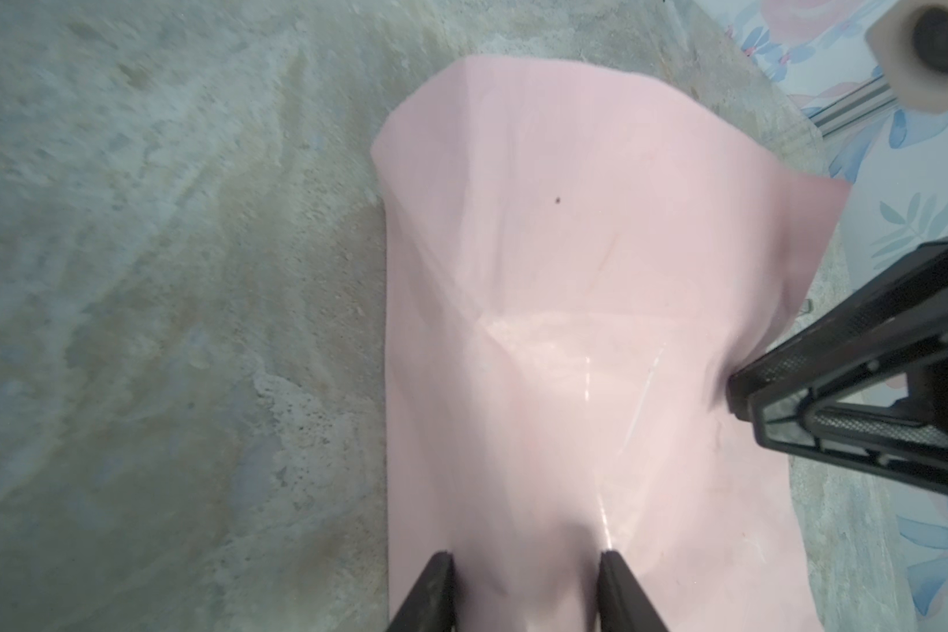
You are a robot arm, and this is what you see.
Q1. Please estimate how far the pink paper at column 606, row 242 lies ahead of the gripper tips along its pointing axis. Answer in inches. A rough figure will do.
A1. 1 inch

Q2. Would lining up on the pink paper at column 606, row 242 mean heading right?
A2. Yes

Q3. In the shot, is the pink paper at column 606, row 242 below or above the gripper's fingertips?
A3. Above

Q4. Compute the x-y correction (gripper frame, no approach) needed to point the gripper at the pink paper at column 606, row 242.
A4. 0.7 inches right; 2.7 inches up

